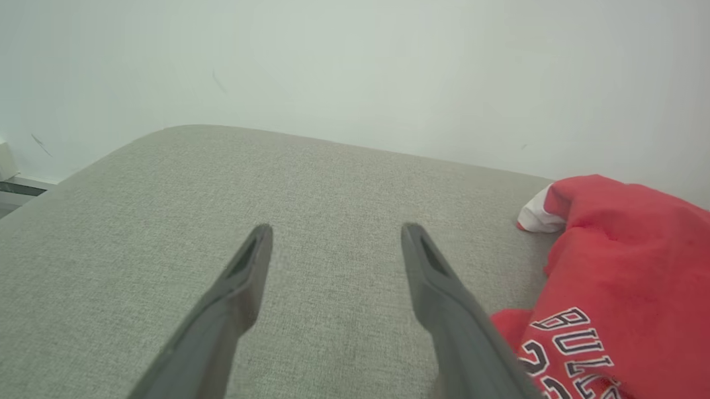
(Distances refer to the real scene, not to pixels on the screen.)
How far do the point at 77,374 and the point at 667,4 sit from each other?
0.845 m

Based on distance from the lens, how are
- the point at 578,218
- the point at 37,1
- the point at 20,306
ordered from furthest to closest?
the point at 37,1
the point at 578,218
the point at 20,306

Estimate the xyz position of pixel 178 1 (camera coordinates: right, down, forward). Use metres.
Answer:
(-0.307, -0.345, 0.548)

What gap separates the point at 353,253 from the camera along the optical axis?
25.2 centimetres

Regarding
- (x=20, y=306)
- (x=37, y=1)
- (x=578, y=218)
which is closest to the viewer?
(x=20, y=306)

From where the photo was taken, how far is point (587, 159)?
64.3 cm

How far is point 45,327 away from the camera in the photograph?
16.5 cm

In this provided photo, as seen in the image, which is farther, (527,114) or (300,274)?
(527,114)

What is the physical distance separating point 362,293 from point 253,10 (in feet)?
1.786

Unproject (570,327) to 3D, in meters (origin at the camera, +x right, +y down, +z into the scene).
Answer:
(0.114, 0.068, 0.169)

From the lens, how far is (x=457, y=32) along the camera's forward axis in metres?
0.561

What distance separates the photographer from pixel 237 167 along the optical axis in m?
0.352

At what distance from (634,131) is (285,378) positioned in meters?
0.744

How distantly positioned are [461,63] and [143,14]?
0.570m

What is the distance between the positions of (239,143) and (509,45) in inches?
18.59

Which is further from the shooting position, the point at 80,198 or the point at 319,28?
the point at 319,28

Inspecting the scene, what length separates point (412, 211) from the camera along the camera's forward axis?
315 mm

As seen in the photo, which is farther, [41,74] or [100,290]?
[41,74]

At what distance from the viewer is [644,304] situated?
0.188 m

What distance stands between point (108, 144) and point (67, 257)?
1.913ft

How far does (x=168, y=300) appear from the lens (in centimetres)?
19.5

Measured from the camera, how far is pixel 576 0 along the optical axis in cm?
53.2

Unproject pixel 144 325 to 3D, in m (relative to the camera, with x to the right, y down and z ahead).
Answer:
(-0.128, 0.076, 0.178)
